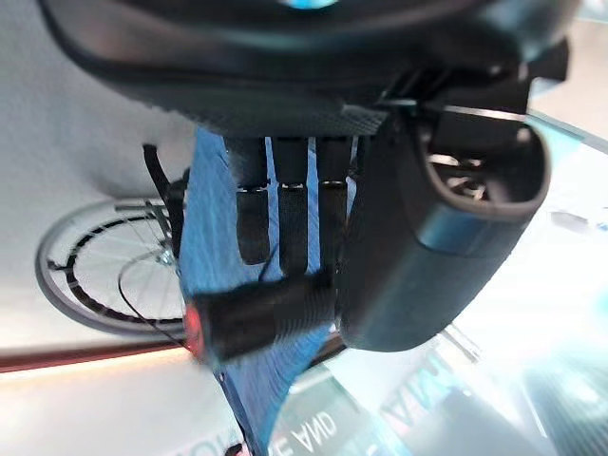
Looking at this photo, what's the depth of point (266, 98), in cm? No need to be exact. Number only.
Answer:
5
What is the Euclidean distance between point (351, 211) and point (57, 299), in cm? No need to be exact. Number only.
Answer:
94
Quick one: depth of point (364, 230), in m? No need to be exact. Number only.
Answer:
0.07
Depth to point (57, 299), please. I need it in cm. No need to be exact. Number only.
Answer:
71
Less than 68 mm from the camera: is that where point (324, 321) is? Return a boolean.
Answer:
False
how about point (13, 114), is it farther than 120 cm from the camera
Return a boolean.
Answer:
False
